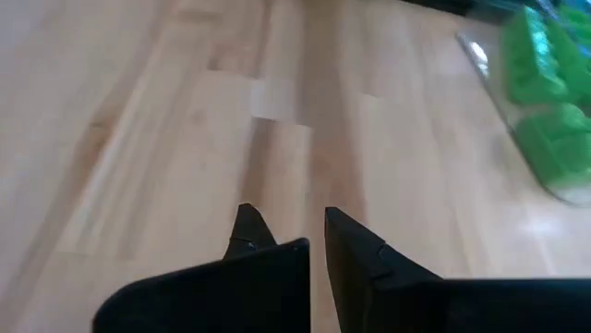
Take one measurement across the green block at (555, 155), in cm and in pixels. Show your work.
Actual size ≈ 6.6 cm
Endpoints: (550, 112), (559, 189)
Size in the image = √((559 - 550)² + (189 - 112)²) = 78 px
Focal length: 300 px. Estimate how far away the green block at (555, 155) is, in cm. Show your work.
Depth = focal length · actual size / size in the image = 300 · 6.6 / 78 = 25.4 cm
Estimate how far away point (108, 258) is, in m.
0.159
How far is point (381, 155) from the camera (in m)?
0.236
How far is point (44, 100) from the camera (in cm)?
20.0
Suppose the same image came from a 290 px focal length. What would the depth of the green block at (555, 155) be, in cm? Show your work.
Depth = focal length · actual size / size in the image = 290 · 6.6 / 78 = 24.5 cm
